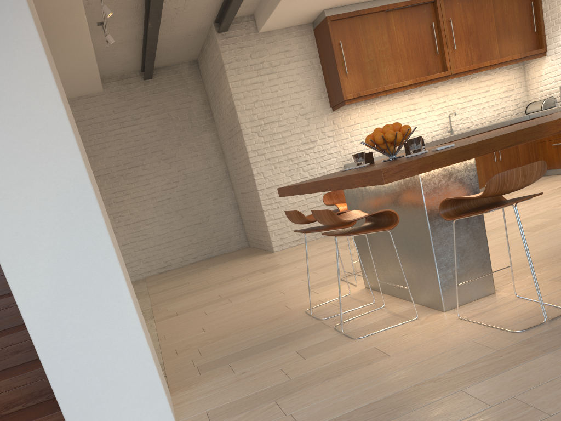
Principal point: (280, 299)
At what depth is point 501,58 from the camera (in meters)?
6.88

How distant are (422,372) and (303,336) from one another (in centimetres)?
102

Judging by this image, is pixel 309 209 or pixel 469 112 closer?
pixel 309 209

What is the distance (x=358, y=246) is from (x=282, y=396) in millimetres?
1712

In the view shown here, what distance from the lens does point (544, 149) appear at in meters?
6.86

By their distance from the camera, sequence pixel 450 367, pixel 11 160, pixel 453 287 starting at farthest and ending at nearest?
pixel 453 287
pixel 450 367
pixel 11 160

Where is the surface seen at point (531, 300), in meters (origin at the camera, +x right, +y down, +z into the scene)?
(1.40, 0.01, 2.66)

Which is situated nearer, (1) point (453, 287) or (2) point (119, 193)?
(1) point (453, 287)

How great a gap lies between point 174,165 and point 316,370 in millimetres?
6031

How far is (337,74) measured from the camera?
619cm

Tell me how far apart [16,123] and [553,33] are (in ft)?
25.1

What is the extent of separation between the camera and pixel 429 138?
7182 millimetres

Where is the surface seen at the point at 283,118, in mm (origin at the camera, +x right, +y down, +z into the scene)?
(41, -2457, 6491)

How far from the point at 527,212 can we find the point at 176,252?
5.20 meters

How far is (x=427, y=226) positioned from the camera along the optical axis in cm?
272

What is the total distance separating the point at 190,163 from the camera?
7716 millimetres

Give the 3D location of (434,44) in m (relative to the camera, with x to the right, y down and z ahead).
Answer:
(2.11, -3.50, 6.55)

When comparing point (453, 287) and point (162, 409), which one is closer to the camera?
point (162, 409)

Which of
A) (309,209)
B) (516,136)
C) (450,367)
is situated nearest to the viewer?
(450,367)

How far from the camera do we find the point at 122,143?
7.37 metres

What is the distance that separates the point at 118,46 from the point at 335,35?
2747 mm

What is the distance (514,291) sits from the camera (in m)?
2.77

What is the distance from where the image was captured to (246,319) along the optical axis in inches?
150
